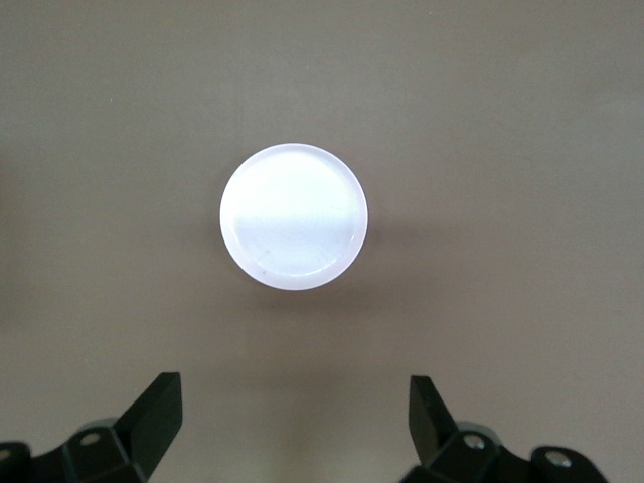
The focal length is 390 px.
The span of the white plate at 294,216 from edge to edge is 0.185 m.
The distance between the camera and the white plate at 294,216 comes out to 0.504 m.
